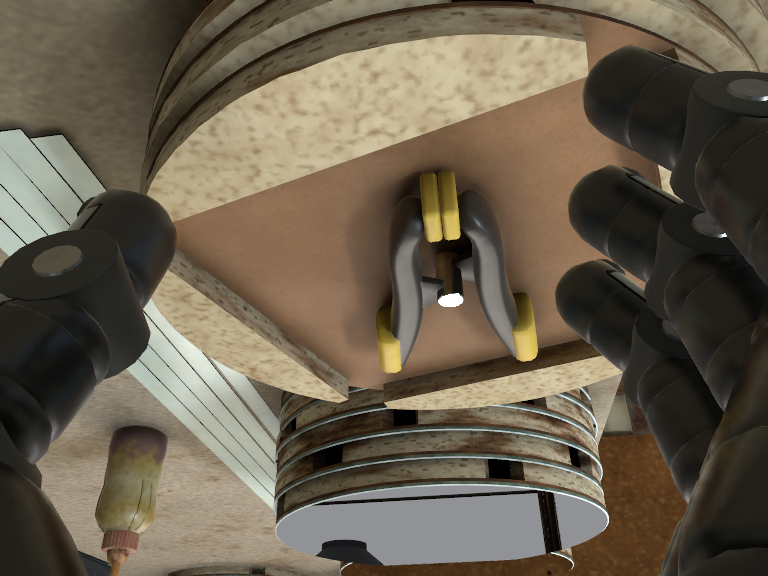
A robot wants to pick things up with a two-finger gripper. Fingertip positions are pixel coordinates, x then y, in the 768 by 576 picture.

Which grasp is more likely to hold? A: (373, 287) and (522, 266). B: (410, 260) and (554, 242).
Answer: A

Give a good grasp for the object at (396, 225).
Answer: [[368, 279], [531, 265]]

